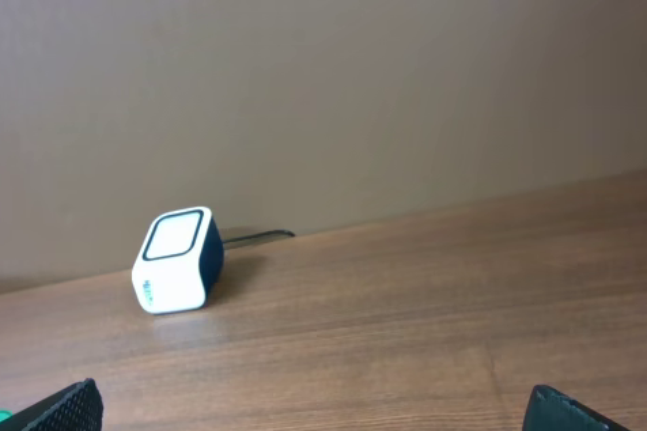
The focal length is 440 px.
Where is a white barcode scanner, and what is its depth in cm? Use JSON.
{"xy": [178, 263], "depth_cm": 51.1}
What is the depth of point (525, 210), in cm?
54.1
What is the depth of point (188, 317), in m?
0.512
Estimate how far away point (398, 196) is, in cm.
60.9
